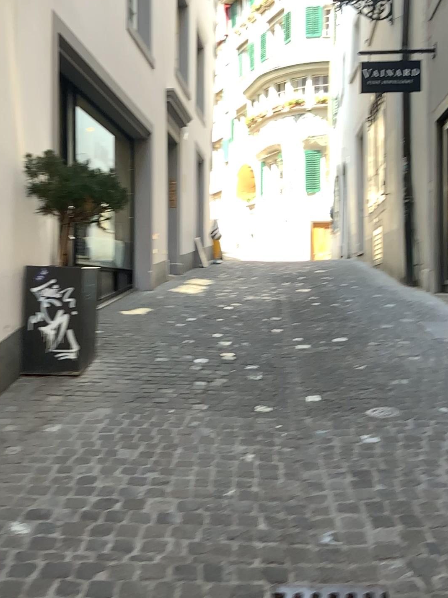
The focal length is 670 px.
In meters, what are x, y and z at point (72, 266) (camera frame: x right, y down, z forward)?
(-1.07, -0.23, 4.73)

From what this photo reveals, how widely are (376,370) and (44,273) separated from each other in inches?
96.3

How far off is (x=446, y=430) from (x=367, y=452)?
1.72ft

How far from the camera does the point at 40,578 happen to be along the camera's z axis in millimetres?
2211

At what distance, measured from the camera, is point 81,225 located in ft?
16.2

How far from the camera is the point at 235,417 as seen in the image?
3831 millimetres

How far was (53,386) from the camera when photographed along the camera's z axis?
14.6ft

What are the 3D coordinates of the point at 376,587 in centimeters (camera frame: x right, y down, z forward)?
(49, 93, 218)

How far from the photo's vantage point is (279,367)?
16.3 ft

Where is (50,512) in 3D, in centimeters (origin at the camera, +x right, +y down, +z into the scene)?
(-68, 83, 266)

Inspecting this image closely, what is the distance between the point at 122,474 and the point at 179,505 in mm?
402

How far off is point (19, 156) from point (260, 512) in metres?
3.10

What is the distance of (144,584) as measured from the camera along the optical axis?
2.18 metres

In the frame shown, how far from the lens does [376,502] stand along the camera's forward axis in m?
2.75

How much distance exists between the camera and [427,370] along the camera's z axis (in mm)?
4693

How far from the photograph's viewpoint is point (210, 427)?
366 cm
